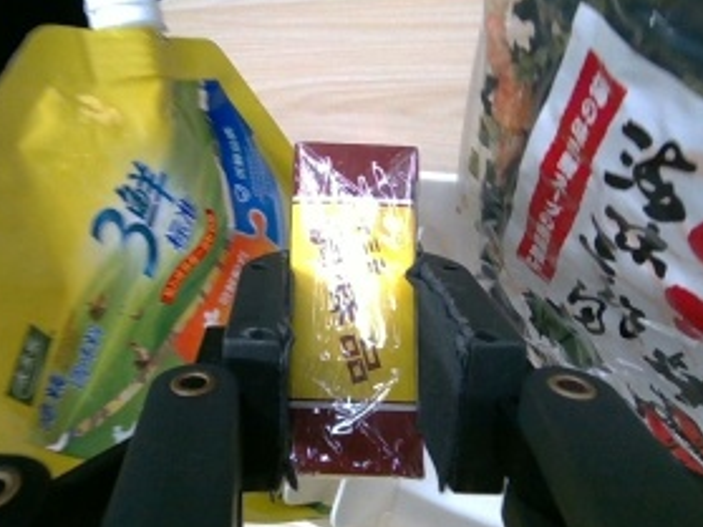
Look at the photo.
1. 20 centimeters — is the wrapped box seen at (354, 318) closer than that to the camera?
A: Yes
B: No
A
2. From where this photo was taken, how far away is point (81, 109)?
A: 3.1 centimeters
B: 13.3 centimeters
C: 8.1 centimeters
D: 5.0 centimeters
B
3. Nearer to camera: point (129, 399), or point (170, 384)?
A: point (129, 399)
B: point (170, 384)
B
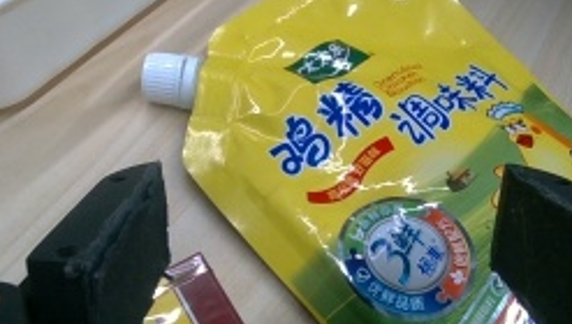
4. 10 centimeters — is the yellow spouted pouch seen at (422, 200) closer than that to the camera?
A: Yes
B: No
B
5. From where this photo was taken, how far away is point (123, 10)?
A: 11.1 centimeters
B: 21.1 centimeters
B
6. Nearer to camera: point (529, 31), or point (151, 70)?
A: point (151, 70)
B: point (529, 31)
A
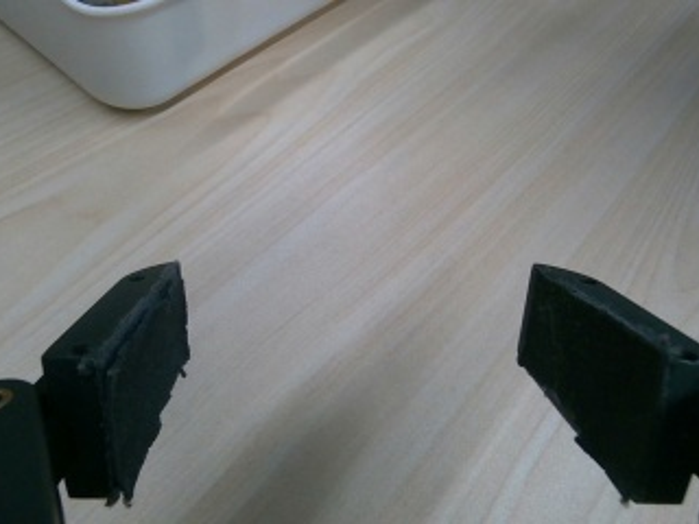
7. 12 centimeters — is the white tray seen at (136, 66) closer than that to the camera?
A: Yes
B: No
B
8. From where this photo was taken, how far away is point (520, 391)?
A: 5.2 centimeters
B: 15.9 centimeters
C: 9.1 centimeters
B
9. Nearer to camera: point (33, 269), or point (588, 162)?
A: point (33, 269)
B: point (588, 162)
A
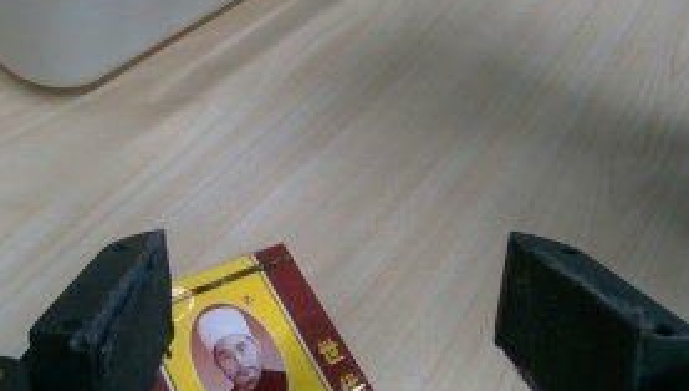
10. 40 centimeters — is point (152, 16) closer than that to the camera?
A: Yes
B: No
A
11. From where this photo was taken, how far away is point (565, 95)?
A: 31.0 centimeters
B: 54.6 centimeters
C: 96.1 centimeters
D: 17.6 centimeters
A
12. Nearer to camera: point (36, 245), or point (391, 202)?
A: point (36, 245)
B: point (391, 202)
A
